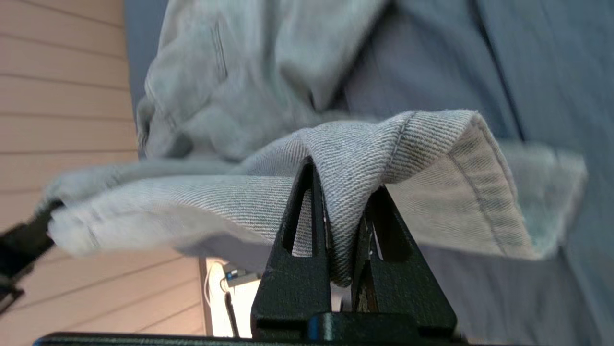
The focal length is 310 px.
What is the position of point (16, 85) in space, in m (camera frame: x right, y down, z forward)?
(-0.895, -0.270, 0.932)

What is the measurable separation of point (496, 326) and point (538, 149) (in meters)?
0.157

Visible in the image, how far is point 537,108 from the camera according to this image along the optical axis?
20.4cm

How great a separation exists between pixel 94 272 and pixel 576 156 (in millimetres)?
1424

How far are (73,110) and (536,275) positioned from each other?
1322 millimetres

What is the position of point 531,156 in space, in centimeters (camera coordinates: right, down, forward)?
(14.9, -1.2, 20.4)

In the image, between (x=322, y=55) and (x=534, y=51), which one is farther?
(x=322, y=55)

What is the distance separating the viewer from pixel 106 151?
3.772 ft

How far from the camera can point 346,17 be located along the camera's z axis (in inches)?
10.54

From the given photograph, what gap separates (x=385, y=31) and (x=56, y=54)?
47.28 inches

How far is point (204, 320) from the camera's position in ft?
5.405

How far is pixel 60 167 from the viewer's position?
1030mm

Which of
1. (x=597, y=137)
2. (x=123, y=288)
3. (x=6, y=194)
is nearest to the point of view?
(x=597, y=137)

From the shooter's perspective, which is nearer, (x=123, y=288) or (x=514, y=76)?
(x=514, y=76)

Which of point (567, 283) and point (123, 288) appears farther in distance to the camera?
point (123, 288)

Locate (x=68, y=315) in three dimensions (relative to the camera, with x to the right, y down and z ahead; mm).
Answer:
(-859, 505, 1086)

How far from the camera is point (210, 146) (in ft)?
1.282

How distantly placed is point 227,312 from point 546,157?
1.665 m

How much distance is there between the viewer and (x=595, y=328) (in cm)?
19.7

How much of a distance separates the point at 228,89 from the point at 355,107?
164 mm

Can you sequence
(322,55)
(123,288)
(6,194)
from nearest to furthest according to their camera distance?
(322,55), (6,194), (123,288)

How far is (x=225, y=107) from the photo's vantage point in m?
0.371

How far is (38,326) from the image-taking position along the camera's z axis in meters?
1.015
